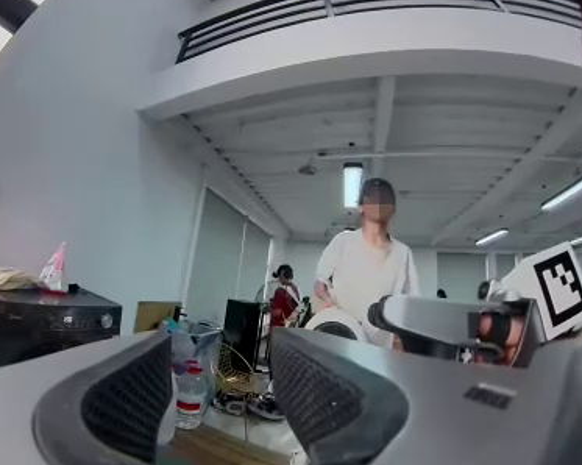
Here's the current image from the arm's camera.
- Which would the camera see as farther away: the spot at (163, 247) or the spot at (434, 194)?
- the spot at (434, 194)
- Give the depth of the spot at (309, 125) relative to the camera.
- 2.27 m
- Tell which is farther away: the spot at (423, 180) or the spot at (155, 114).
- the spot at (423, 180)
- What's the camera's distance to the spot at (227, 414)?
- 1.87 m
- Give me the range from the camera to the spot at (216, 258).
- 3.31 m
